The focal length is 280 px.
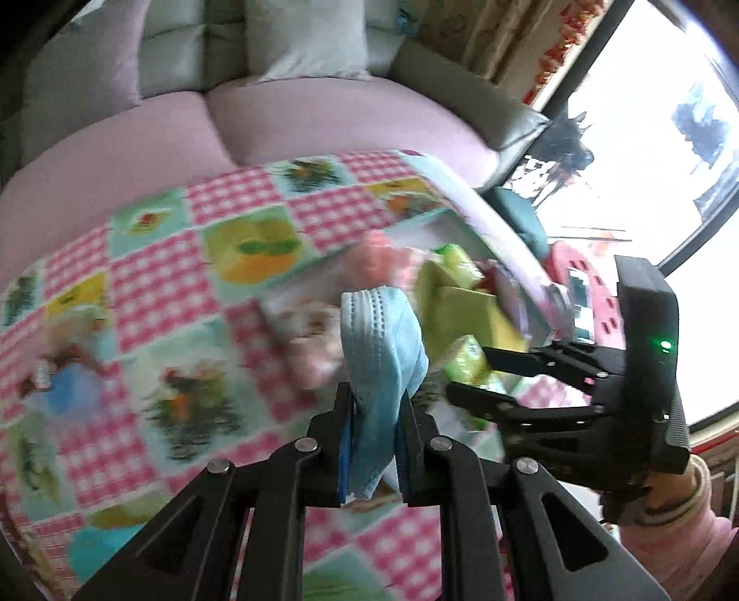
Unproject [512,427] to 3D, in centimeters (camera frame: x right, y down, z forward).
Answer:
(8.4, 6.4, 14.1)

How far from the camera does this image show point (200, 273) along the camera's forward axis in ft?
0.863

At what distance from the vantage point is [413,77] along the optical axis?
78.1 centimetres

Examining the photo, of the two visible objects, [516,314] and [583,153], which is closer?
[516,314]

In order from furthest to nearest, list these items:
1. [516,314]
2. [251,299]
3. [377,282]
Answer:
[516,314] → [251,299] → [377,282]

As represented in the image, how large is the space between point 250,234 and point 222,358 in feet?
0.499

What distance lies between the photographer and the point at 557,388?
333 mm

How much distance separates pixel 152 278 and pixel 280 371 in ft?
0.593

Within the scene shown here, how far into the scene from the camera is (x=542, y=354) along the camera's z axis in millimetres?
191

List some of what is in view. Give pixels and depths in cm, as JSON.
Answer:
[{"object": "crumpled pale-blue disposable face mask", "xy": [384, 365], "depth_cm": 8.6}]

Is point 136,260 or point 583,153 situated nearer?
point 136,260

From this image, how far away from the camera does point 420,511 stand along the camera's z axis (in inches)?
8.66

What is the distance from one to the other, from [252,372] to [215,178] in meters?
0.286

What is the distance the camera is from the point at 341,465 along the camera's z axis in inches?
2.89

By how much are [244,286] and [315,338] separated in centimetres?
11.3

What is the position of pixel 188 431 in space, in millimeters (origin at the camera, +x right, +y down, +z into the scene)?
(-156, 98, 196)

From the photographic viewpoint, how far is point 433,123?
2.055 ft

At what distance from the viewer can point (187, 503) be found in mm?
49
